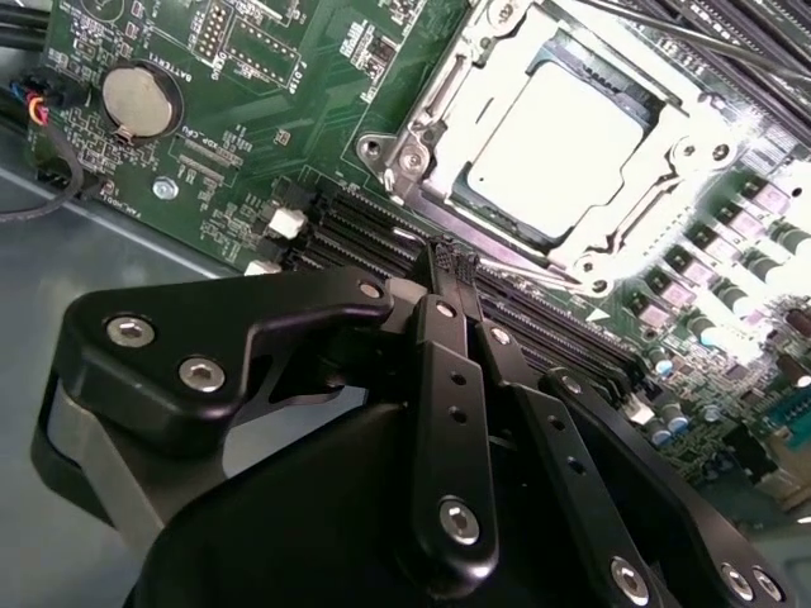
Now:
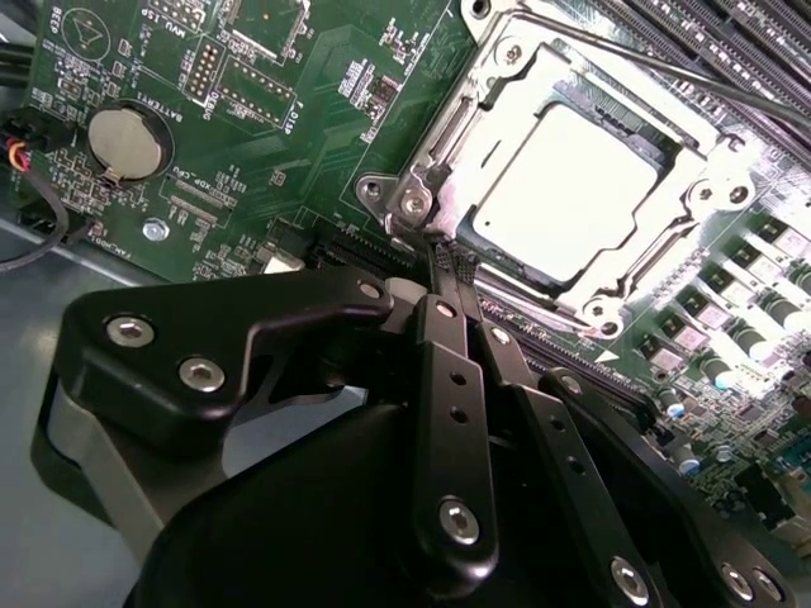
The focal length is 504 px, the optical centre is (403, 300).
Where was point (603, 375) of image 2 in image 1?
[594, 333]
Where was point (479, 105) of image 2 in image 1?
[473, 64]
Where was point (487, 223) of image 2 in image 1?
[481, 179]
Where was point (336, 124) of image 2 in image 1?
[338, 84]
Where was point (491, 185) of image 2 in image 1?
[484, 142]
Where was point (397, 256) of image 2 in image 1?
[396, 214]
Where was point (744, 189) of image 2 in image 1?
[726, 147]
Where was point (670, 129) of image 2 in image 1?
[656, 88]
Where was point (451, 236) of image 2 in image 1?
[447, 192]
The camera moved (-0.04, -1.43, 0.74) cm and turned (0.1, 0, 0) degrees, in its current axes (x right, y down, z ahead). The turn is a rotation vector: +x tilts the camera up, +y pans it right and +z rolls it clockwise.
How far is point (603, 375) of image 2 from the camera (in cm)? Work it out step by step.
Same point in image 1: (594, 333)
Lens distortion: small
Without the rotation = (594, 333) rotated by (-0.1, 0, 0) degrees = (594, 334)
Disparity in y = 334 - 375 = -41 px
Pixels from centre = 334 - 300 = 34 px
Depth = (focal length × move down - pixels from centre × move ahead) / disparity = (504 × (-1.43) - 34 × 0.74) / (-41) = (-720.72 - 25.16) / (-41) = -745.88 / (-41) = 18.2 cm
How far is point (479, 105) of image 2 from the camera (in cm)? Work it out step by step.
Same point in image 1: (473, 64)
Lens distortion: small
Without the rotation = (473, 64) rotated by (-0.1, 0, 0) degrees = (473, 65)
Disparity in y = 65 - 105 = -40 px
Pixels from centre = 65 - 300 = -235 px
Depth = (focal length × move down - pixels from centre × move ahead) / disparity = (504 × (-1.43) - (-235) × 0.74) / (-40) = (-720.72 - (-173.9)) / (-40) = -546.82 / (-40) = 13.7 cm
